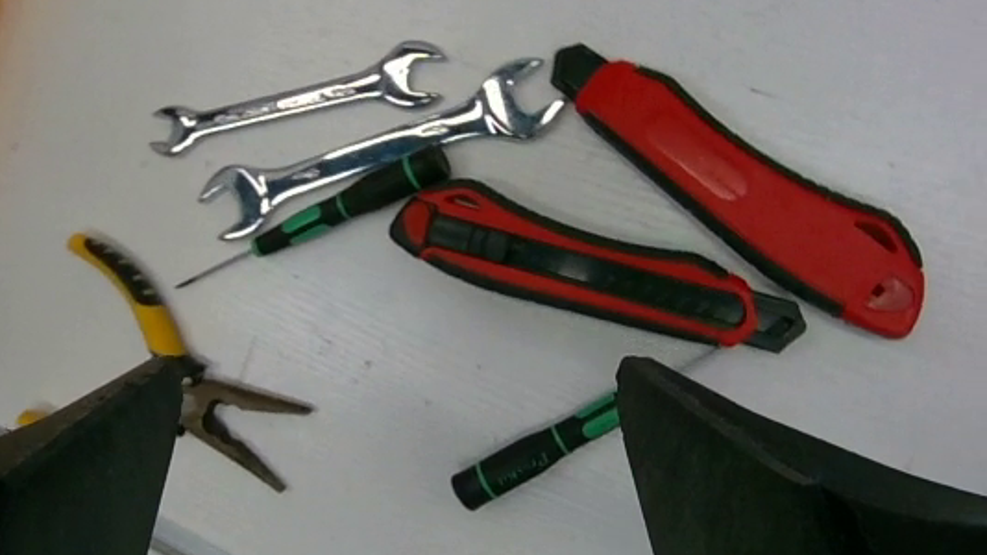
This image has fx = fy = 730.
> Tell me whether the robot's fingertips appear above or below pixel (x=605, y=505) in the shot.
Above.
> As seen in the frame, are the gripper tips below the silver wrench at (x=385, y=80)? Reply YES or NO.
YES.
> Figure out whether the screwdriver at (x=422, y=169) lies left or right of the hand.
Right.
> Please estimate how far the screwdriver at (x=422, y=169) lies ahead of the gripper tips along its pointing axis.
5.8 inches.
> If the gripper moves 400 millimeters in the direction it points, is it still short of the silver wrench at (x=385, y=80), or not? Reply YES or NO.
NO.
